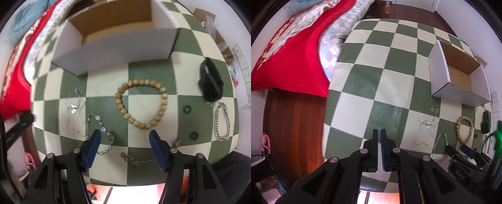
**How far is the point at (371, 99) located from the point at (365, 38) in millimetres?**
197 millimeters

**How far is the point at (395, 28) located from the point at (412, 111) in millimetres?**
284 millimeters

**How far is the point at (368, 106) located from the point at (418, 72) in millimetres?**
141 millimeters

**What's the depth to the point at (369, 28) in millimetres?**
249 millimeters

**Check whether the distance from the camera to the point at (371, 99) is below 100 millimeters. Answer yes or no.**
No

